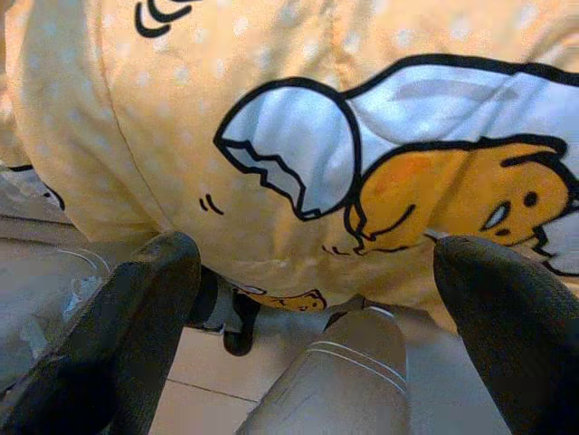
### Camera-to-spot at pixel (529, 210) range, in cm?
21.8 cm

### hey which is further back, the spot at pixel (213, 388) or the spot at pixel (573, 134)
The spot at pixel (213, 388)

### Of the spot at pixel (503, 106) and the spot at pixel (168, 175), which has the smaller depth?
The spot at pixel (503, 106)

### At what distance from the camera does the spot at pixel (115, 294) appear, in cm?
6.7 cm

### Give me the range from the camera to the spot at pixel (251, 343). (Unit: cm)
73.0 cm

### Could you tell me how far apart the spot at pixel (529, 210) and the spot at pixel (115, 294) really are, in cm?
23.3 cm

